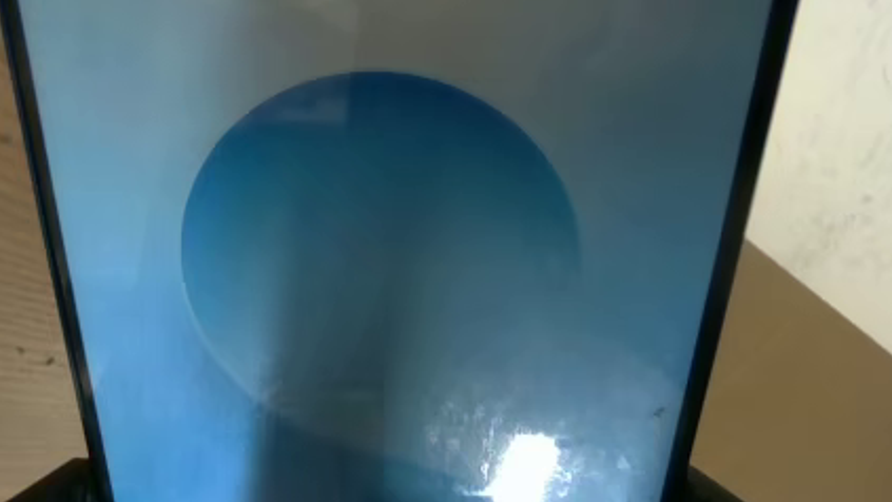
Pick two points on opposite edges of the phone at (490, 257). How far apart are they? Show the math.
Real size ≈ 7.6 cm
Endpoints: (49, 257), (737, 257)
Size in pixels = 737 - 49 = 688 px
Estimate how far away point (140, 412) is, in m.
0.086
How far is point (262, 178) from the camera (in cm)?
7.2
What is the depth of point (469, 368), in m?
0.079
